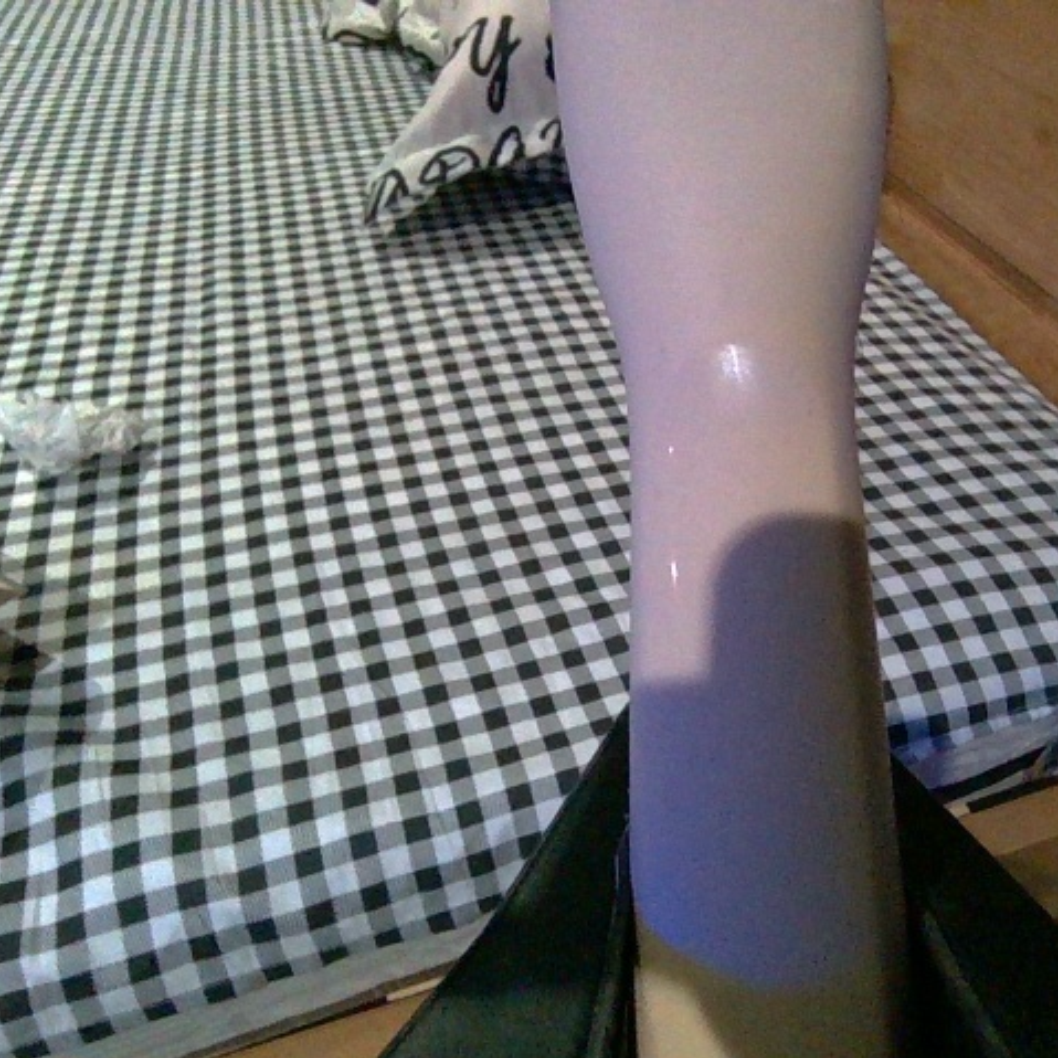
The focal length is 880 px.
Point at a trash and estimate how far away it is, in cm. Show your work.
Pixel: (54, 436)
Endpoints: (65, 403), (65, 471)
Apparent size = 471 - 403 = 68 px
True size ≈ 3.7 cm
Depth = focal length * true size / apparent size = 880 * 3.7 / 68 = 47.9 cm
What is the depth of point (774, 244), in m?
0.085
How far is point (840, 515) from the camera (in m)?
0.080
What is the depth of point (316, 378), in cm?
56.2
